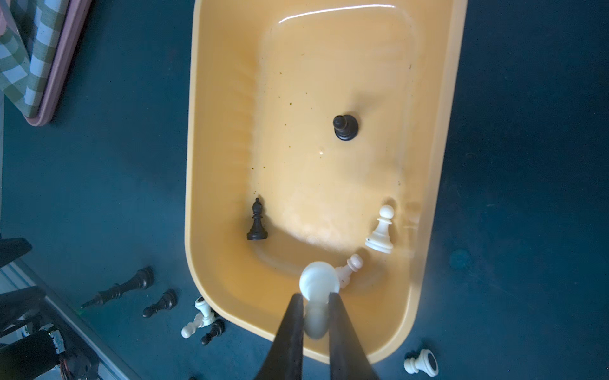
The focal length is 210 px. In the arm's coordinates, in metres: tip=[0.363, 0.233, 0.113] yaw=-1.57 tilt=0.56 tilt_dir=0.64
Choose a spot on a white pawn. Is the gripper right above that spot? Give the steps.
White pawn: at (379, 242)
Where the gripper would land: (348, 246)
Gap right in the image ≈ 0.027 m
Gap up in the image ≈ 0.011 m
Image right, in the arm's axes = (cos(yaw), sin(yaw)) = (cos(-1.57), sin(-1.57)) = (0.001, -1.000)
Image up, in the arm's axes = (-sin(yaw), cos(yaw)) = (1.000, 0.001)
Move = gap right · image right + gap up · image up = 0.027 · (0.001, -1.000) + 0.011 · (1.000, 0.001) = (0.011, -0.027) m
Target = tip + move = (0.363, 0.233) + (0.011, -0.027) = (0.374, 0.206) m
Distance to move = √(0.011² + (-0.027)²) = 0.029 m
Lined up (within 0.02 m)? 0.029 ≥ 0.02, so no
